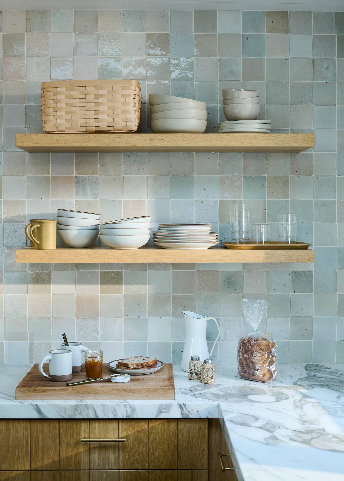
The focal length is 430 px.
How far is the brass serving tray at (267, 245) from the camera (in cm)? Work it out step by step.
Edges: (223, 245), (311, 245)
True size ≈ 36.6 cm
Apparent size = 311 - 223 = 88 px
Depth = focal length · true size / apparent size = 430 · 36.6 / 88 = 178.8 cm
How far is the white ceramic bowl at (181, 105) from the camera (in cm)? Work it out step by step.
Edges: (150, 107), (205, 103)
True size ≈ 22.7 cm
Apparent size = √((205 - 150)² + (107 - 103)²) = 55 px
Depth = focal length · true size / apparent size = 430 · 22.7 / 55 = 177.5 cm
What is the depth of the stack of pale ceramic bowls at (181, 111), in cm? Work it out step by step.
Edges: (150, 113), (207, 113)
True size ≈ 23.2 cm
Apparent size = 207 - 150 = 57 px
Depth = focal length · true size / apparent size = 430 · 23.2 / 57 = 175.0 cm
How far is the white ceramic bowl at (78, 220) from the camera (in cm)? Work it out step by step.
Edges: (56, 220), (98, 223)
True size ≈ 17.3 cm
Apparent size = √((98 - 56)² + (223 - 220)²) = 42 px
Depth = focal length · true size / apparent size = 430 · 17.3 / 42 = 177.1 cm
